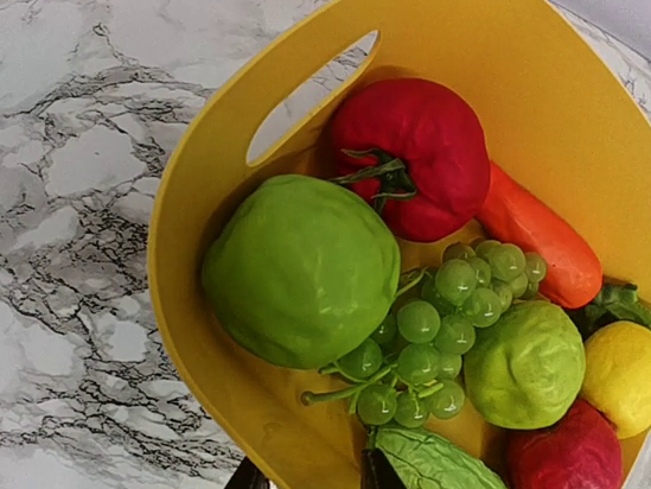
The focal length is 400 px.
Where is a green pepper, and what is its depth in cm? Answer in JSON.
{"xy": [299, 277], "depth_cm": 13.0}
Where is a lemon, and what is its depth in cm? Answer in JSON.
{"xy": [626, 383], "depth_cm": 17.5}
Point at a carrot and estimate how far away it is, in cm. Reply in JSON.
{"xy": [512, 215], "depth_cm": 20.1}
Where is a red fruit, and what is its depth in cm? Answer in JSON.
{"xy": [566, 464], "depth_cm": 16.0}
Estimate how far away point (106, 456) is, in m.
0.171
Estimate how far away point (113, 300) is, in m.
0.185
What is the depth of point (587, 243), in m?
0.203
